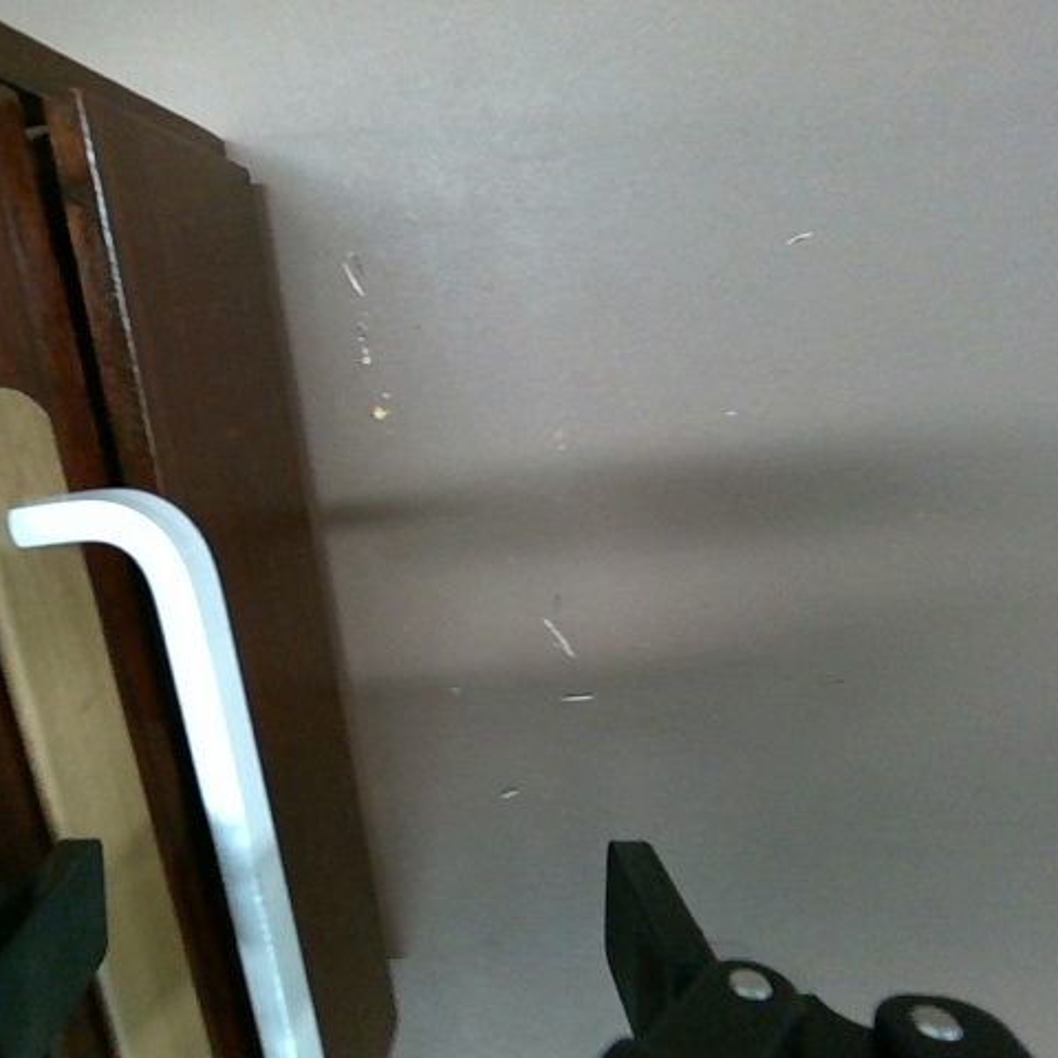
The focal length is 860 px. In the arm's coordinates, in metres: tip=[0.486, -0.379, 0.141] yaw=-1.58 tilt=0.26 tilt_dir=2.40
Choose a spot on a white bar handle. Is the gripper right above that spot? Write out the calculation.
White bar handle: pixel (195, 730)
Going straight down, the gripper lands at: (454, 597)
Error right in the image ≈ -0.030 m
Error up in the image ≈ 0.027 m (as if seen from straight overhead; perspective puts the point's pixel below the landing spot)
Image right, in the arm's axes = (cos(yaw), sin(yaw)) = (cos(-1.58), sin(-1.58)) = (-0.009, -1.000)
Image up, in the arm's axes = (-sin(yaw), cos(yaw)) = (1.000, -0.009)
Move = error right · image right + error up · image up = -0.030 · (-0.009, -1.000) + 0.027 · (1.000, -0.009) = (0.027, 0.030) m
Goal = tip + move = (0.486, -0.379) + (0.027, 0.030) = (0.513, -0.349) m
Distance to move = √(0.027² + 0.030²) = 0.040 m
Lined up (within 0.02 m)? 0.040 ≥ 0.02, so no
